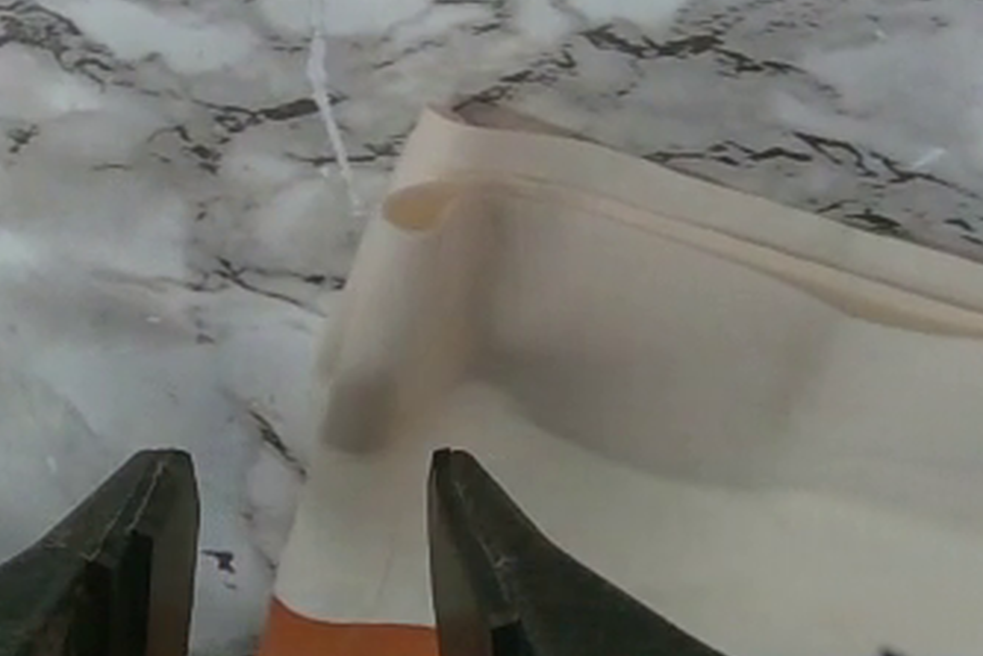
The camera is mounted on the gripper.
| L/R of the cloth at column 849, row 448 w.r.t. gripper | right |
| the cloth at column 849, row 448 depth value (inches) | 6 |
